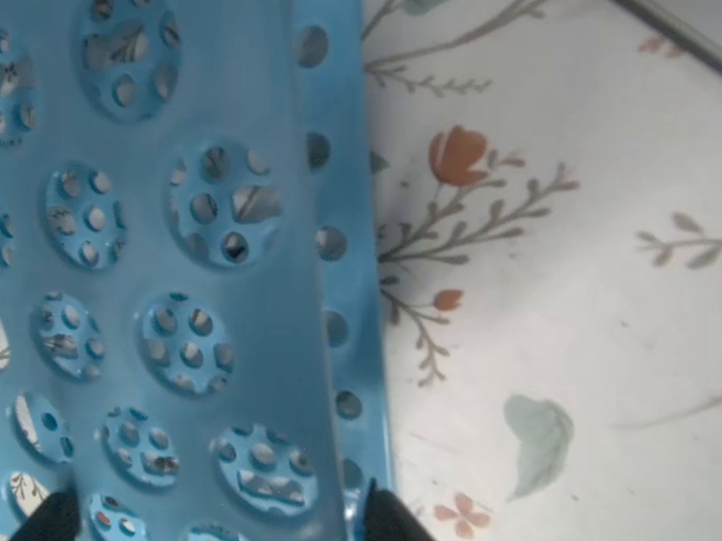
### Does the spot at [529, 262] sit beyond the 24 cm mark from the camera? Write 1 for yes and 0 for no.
0

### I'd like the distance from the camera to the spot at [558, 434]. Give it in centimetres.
12.5 cm

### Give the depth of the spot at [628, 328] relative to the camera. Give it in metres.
0.114 m

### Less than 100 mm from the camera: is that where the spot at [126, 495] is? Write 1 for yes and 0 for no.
1

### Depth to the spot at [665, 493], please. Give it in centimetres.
12.6 cm

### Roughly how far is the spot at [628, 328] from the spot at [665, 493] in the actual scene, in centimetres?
3.7 cm

